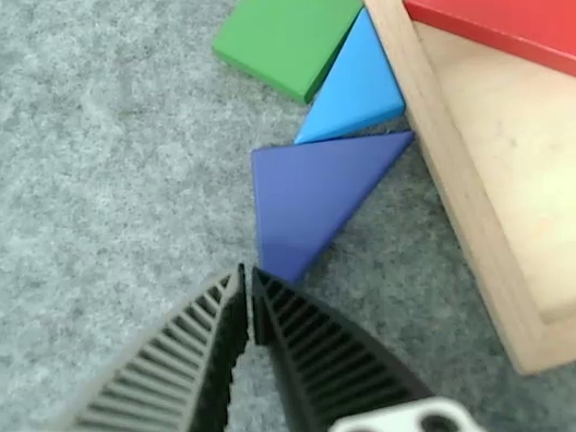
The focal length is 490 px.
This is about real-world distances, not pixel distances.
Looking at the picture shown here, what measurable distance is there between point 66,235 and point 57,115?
0.135ft

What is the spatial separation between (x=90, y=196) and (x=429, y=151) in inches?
4.13

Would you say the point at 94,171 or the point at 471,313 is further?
the point at 94,171

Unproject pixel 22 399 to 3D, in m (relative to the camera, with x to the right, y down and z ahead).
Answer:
(-0.078, 0.054, 0.148)

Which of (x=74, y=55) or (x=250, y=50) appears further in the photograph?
(x=74, y=55)

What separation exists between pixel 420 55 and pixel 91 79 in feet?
0.35

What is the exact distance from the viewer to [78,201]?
15.8 centimetres

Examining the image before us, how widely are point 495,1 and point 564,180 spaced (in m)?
0.06

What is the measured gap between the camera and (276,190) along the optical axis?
0.457 ft

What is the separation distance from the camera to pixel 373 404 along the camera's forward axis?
8.1 centimetres

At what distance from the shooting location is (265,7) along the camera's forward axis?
152mm

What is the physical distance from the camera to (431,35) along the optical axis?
14.9 centimetres

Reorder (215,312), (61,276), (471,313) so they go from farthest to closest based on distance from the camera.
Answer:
1. (61,276)
2. (471,313)
3. (215,312)

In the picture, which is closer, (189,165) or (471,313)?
(471,313)

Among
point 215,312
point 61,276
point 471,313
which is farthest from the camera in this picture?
point 61,276

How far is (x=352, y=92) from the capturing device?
143 mm

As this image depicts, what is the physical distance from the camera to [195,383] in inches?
3.37

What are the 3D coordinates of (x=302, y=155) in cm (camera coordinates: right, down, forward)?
(0.4, -1.7, 14.0)

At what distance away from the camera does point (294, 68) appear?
0.15 metres

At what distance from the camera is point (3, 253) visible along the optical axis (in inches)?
6.22

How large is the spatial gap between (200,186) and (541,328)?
10.3cm

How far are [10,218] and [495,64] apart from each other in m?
0.16

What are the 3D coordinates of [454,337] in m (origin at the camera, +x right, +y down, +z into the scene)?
(0.045, 0.033, 0.133)
